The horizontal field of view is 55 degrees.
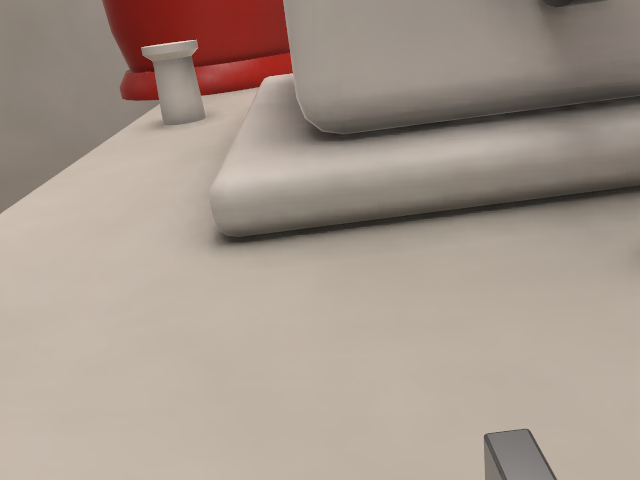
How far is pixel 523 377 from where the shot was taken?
0.690ft

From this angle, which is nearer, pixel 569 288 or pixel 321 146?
pixel 569 288

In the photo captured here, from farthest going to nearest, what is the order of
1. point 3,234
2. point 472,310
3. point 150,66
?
point 150,66 → point 3,234 → point 472,310

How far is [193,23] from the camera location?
109.2 cm

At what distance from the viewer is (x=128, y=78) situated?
1214 mm

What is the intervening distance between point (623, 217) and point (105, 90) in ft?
7.420

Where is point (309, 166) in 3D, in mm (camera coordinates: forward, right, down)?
(365, -6, -44)

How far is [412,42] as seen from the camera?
15.25 inches

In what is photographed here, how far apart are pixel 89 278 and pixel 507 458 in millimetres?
282

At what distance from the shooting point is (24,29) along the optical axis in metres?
2.211

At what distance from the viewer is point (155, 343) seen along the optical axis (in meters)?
0.265

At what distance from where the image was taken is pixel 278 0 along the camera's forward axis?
3.728 feet

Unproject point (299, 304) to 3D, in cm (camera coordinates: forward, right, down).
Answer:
(28.3, -1.0, 3.0)

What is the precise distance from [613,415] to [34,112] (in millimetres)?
2492

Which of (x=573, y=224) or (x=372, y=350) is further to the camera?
(x=573, y=224)

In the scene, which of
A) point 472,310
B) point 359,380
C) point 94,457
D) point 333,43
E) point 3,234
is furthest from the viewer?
point 3,234

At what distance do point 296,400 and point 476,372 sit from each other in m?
0.065

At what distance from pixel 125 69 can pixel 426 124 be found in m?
2.082

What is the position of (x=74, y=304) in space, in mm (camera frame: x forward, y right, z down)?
(315, -127, 33)

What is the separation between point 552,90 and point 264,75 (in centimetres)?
80.9

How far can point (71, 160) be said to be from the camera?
2.387 metres

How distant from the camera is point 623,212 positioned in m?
0.339

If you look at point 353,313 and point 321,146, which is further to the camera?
point 321,146
